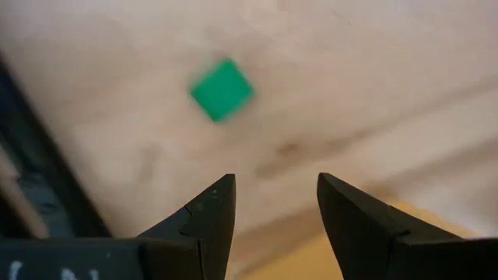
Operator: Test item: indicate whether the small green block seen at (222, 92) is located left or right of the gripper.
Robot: left
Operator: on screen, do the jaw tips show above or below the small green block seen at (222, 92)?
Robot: below
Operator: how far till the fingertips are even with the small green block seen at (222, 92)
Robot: 0.078 metres
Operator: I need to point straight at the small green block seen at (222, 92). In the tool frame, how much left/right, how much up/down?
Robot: left: 0.030 metres; up: 0.028 metres
